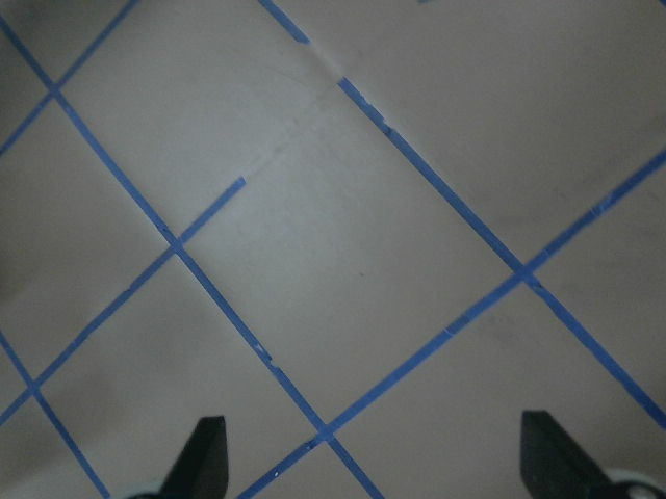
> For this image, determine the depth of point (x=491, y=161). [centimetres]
43.4
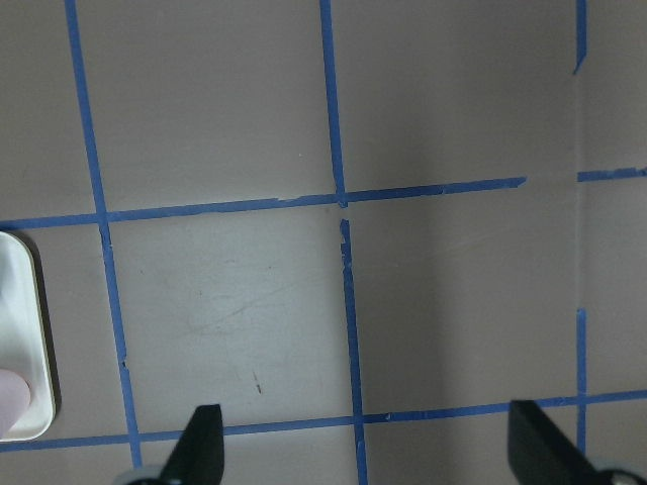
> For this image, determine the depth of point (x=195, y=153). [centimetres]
46.0
